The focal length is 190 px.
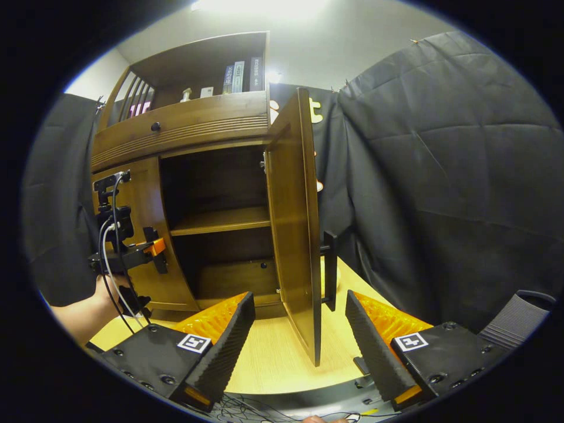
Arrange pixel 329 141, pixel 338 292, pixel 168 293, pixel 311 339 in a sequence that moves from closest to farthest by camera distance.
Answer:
pixel 311 339 → pixel 168 293 → pixel 338 292 → pixel 329 141

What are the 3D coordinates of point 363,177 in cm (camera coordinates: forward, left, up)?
(102.9, -47.8, 23.5)

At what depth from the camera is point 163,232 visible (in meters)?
0.414

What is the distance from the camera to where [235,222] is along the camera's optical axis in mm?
468

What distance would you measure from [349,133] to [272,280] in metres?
1.100

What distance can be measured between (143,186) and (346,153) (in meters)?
1.198

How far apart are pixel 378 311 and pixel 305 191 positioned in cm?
12.2

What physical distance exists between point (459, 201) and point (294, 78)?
144.8cm

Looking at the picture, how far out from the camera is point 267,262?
800 mm

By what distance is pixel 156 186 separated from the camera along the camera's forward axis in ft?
1.281

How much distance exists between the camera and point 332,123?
1193mm

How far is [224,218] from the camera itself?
0.528 m

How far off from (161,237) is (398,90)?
1.199 meters

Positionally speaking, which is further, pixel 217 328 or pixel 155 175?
pixel 155 175

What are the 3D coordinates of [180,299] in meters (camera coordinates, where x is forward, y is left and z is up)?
(0.465, 0.322, -0.301)

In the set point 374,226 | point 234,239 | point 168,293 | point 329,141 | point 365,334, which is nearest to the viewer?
point 365,334

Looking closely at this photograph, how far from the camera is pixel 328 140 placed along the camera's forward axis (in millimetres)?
1211

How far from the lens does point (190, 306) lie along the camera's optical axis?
476 mm

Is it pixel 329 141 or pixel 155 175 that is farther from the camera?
pixel 329 141

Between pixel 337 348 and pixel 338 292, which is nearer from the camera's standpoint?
pixel 337 348

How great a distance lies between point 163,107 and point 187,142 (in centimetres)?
16.3

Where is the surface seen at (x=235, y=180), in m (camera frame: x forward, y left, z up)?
(0.731, 0.185, 0.139)

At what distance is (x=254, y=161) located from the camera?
0.729 m
